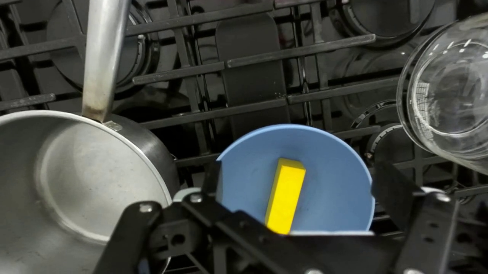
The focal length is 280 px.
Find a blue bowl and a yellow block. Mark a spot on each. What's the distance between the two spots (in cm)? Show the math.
Blue bowl: pixel (335, 182), depth ~ 30.6 cm
Yellow block: pixel (286, 194), depth ~ 30.3 cm
Difference across the image ~ 5.5 cm
Depth difference = 30.6 - 30.3 = 0.3 cm
Distance = sqrt(difference across the image**2 + depth difference**2) = sqrt(5.5**2 + 0.3**2) = 5.5 cm
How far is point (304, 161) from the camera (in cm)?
31.7
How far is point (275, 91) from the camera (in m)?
0.32
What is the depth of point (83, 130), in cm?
30.7
